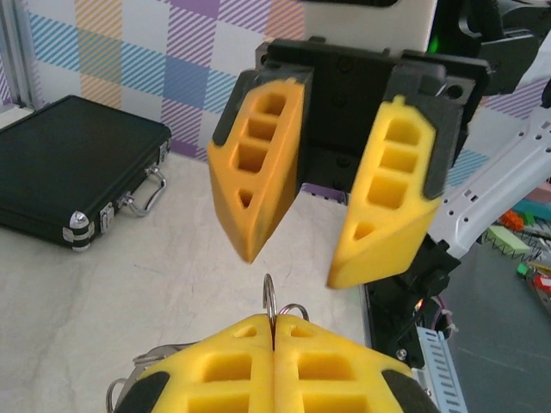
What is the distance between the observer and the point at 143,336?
0.385 meters

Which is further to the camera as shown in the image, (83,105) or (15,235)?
(83,105)

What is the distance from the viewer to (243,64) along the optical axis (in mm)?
652

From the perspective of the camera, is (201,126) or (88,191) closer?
(88,191)

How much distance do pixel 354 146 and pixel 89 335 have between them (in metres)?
0.363

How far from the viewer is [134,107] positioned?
0.728 metres

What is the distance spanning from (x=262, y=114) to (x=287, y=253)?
444mm

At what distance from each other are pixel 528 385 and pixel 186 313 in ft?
1.603

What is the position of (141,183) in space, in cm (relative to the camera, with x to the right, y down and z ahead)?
(-22.4, -4.2, 58.6)

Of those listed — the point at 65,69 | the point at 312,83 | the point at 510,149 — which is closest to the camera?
the point at 312,83

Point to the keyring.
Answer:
(269,299)

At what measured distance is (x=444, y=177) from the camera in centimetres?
10.2

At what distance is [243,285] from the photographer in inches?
18.93

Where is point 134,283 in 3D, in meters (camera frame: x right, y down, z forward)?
(-0.176, 0.098, 0.435)

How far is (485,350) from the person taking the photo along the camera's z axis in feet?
1.654

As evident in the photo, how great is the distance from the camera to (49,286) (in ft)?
1.316

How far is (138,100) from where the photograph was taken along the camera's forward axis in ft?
2.356

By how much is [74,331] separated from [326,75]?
38.3 cm
